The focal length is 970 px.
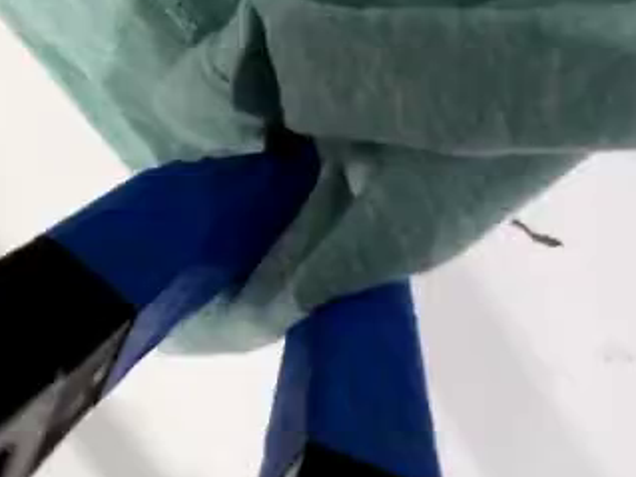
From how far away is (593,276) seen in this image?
0.19m

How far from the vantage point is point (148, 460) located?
1.066ft

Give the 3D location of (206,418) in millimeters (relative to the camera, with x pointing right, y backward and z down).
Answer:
(-33, -292, 54)

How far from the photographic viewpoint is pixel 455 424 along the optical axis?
0.774 feet

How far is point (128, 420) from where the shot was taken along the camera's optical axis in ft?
1.03

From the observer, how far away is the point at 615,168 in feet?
0.57

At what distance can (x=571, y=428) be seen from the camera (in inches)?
8.60

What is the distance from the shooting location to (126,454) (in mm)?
329

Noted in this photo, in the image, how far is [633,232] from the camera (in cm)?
17.9

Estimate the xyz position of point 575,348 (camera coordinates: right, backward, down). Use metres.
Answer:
(0.053, -0.203, 0.023)

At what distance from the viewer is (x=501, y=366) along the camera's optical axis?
217mm
